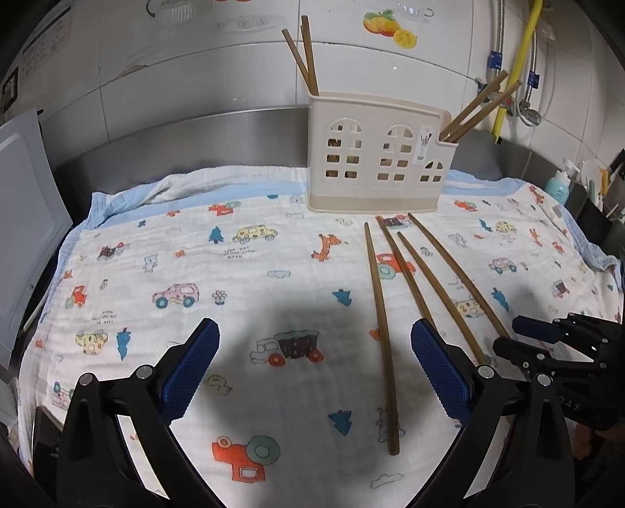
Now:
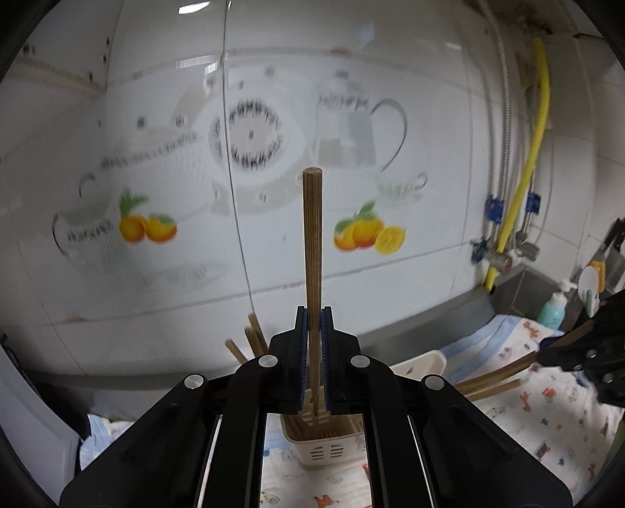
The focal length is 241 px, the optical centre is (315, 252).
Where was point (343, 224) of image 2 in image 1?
[371, 15]
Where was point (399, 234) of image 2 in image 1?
[412, 38]
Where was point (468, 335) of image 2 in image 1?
[478, 178]
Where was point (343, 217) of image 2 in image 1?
[370, 11]
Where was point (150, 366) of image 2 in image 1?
[187, 108]
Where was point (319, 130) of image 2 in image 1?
out of view
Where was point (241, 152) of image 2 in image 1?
out of view
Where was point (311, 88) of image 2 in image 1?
out of view
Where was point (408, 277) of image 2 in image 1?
[420, 75]
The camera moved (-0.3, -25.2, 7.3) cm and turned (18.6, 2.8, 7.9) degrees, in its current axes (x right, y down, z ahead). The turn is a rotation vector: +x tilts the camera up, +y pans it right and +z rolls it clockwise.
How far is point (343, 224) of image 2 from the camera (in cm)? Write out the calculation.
Match in image 1: (371, 15)
Lens distortion: too large to triangulate
Depth ≈ 26.2 cm
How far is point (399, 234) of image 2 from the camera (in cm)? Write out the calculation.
Match in image 1: (412, 38)
Lens distortion: too large to triangulate
Depth ≈ 29.3 cm
